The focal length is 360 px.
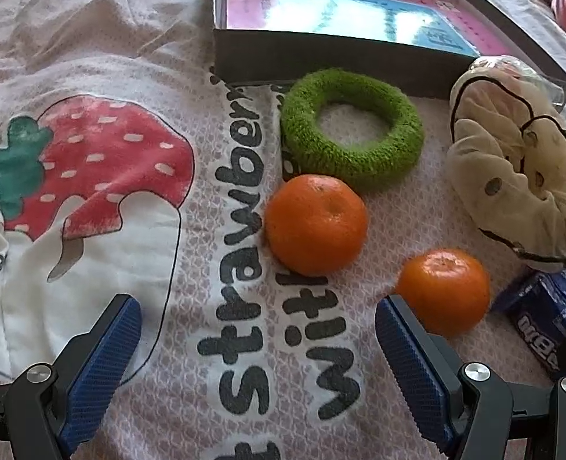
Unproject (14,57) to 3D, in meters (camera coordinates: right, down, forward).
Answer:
(-0.205, -0.130, 0.193)

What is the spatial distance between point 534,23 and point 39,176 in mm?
661

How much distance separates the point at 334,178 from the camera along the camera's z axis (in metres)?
0.139

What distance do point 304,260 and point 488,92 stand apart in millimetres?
127

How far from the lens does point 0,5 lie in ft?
0.747

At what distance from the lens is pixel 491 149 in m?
0.141

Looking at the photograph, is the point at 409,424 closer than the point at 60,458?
No

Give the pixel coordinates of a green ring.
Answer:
(352, 129)

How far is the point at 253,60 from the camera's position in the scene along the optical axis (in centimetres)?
18.6

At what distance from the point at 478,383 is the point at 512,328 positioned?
0.084m

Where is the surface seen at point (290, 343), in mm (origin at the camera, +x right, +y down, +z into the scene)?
(3, 40, 122)

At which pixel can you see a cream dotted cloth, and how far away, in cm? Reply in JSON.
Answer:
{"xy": [523, 177], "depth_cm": 13.1}

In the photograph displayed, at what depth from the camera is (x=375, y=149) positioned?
153 mm

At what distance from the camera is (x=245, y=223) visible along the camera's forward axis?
0.474 ft

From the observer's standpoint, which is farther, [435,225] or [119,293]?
[435,225]

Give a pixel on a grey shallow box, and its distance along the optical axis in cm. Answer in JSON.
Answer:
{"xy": [326, 55], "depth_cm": 18.6}

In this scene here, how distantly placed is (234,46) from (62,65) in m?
0.114

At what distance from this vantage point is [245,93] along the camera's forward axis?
7.34 inches

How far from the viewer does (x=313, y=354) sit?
121 millimetres

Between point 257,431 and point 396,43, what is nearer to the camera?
point 257,431
